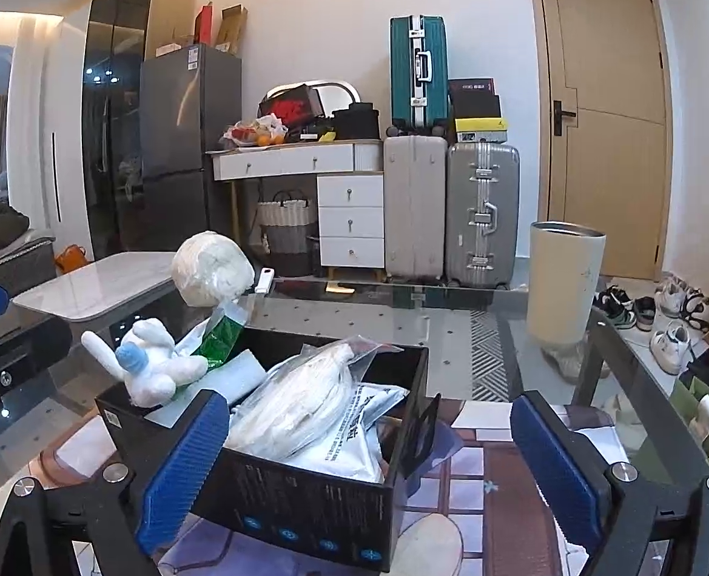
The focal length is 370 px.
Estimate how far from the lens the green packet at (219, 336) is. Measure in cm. Approximately 21.6 cm.
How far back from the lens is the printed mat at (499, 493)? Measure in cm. Approximately 19.2 cm.
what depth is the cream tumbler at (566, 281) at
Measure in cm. Approximately 32.7 cm.
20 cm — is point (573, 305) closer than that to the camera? No.
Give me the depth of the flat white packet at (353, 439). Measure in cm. Approximately 16.2 cm.
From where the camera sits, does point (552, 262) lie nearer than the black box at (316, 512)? No.
